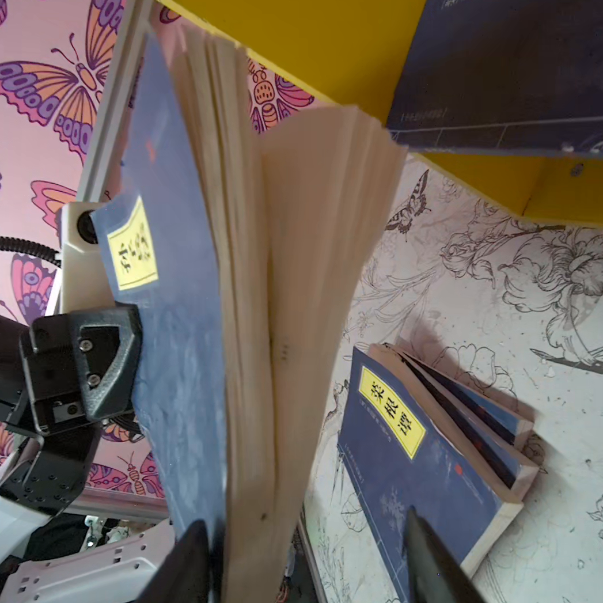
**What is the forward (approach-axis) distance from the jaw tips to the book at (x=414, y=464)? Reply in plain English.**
Approx. 174 millimetres.

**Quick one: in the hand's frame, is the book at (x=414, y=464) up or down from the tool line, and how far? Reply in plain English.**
It's 157 millimetres down in the gripper's frame.

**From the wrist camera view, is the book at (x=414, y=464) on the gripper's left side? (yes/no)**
No.

